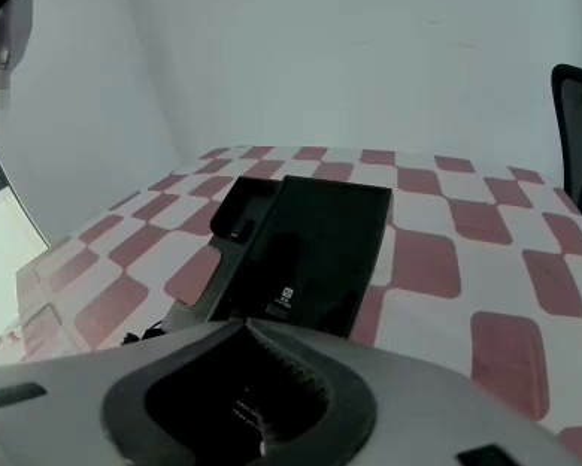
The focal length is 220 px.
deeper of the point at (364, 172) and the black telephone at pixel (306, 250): the point at (364, 172)
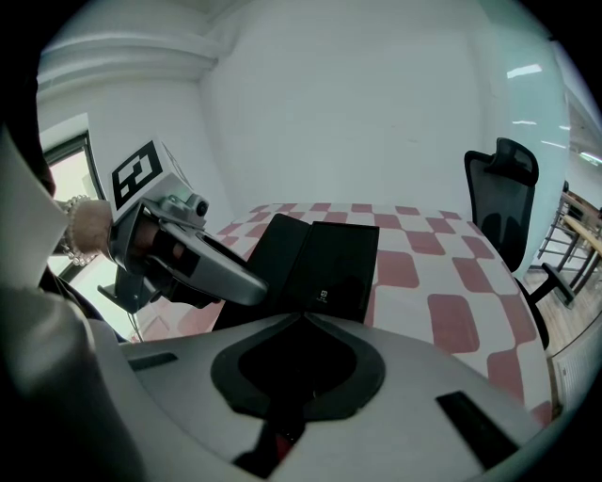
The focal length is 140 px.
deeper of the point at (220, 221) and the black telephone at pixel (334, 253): the point at (220, 221)
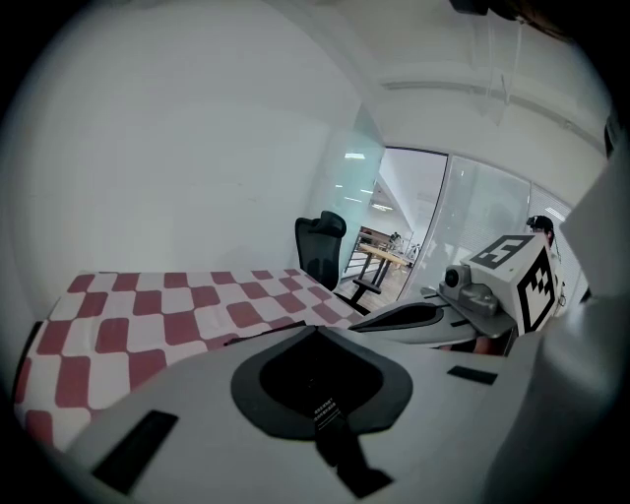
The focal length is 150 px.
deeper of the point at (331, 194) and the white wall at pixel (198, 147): the point at (331, 194)
